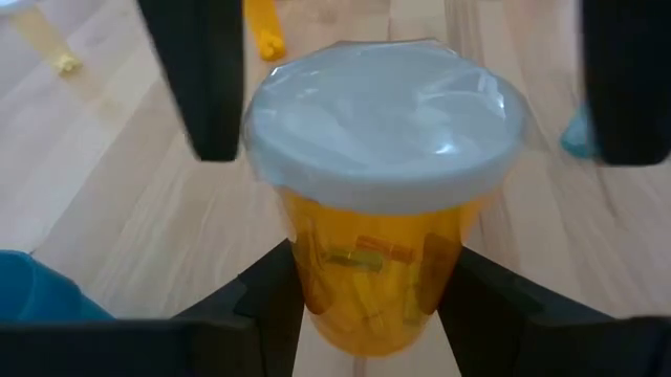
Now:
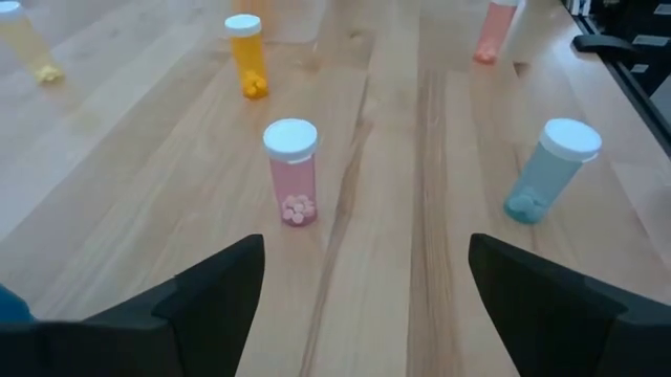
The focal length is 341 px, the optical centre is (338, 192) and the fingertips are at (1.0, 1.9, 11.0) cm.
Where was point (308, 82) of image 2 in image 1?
[327, 34]
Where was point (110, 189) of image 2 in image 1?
[140, 173]
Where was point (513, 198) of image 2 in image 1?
[569, 131]
